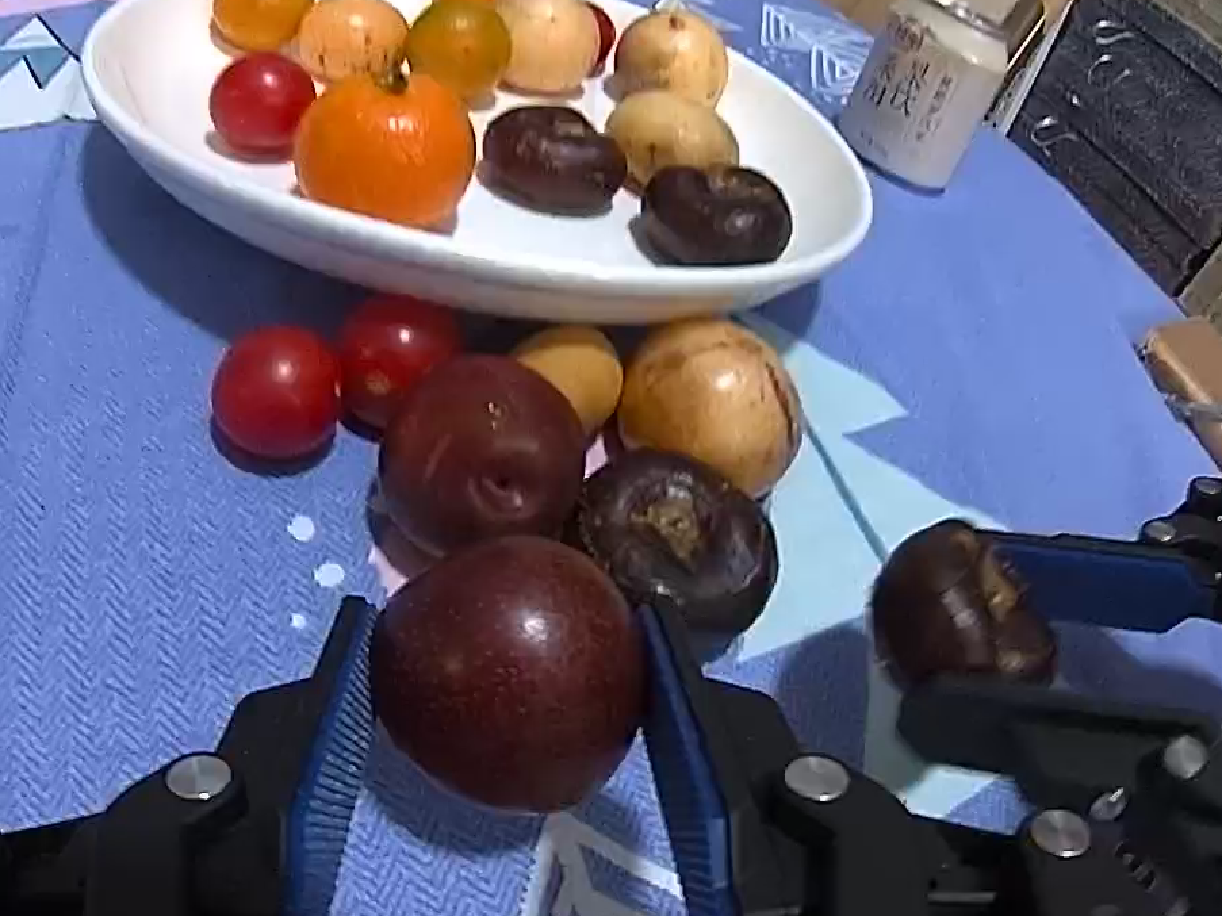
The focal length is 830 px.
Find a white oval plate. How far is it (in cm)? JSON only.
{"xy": [153, 68], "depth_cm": 23.4}
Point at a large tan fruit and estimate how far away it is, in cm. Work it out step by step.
Position in the image: (708, 406)
Endpoints: (629, 363), (802, 433)
Size in the image = √((802 − 629)² + (433 − 363)²) = 187 px
Actual size ≈ 4.2 cm
Distance from the camera = focal length × actual size ÷ size in the image = 830 × 4.2 ÷ 187 = 18.6 cm
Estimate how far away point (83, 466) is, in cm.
16.0
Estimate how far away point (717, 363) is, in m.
0.17
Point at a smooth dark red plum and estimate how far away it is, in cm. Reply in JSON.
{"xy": [508, 673], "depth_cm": 10.0}
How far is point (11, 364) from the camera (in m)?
0.17
